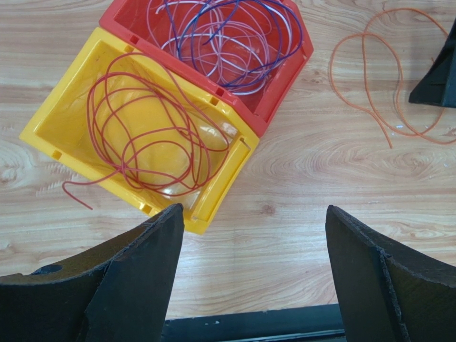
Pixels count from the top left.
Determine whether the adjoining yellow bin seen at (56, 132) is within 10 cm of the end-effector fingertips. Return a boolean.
False
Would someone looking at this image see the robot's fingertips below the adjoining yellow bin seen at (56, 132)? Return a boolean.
True
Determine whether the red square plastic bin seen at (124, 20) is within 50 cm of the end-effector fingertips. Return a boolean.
True
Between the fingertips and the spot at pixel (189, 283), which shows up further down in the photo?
The spot at pixel (189, 283)
